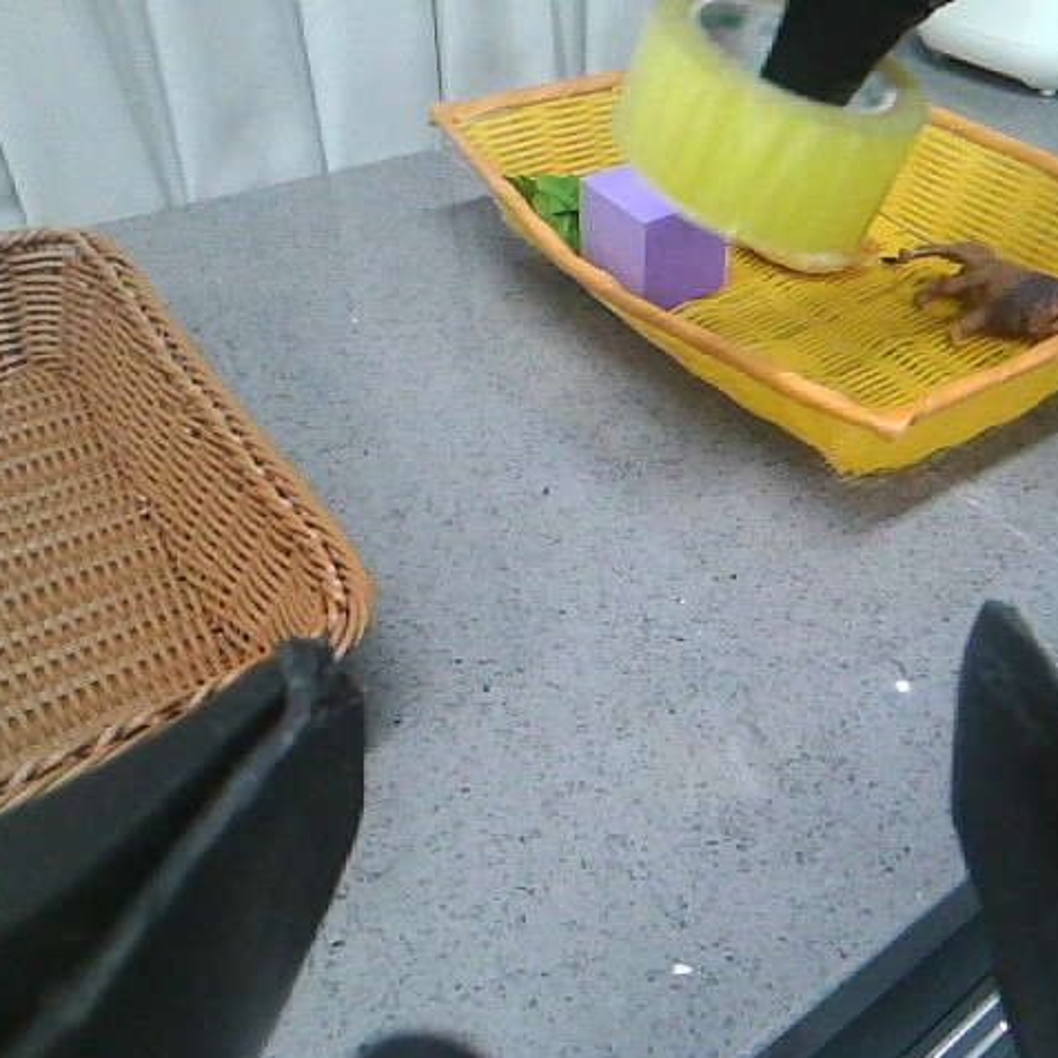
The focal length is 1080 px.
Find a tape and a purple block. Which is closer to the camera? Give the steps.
Tape: pixel (788, 171), depth ≈ 36.5 cm
Purple block: pixel (670, 260), depth ≈ 58.7 cm
Depths: 36.5 < 58.7
Closer: tape
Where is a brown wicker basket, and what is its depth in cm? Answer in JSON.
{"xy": [154, 548], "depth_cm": 43.5}
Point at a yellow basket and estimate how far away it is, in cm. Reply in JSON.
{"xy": [857, 371], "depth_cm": 56.4}
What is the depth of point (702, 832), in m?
0.357
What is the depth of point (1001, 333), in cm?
59.1
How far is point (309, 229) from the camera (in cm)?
69.1
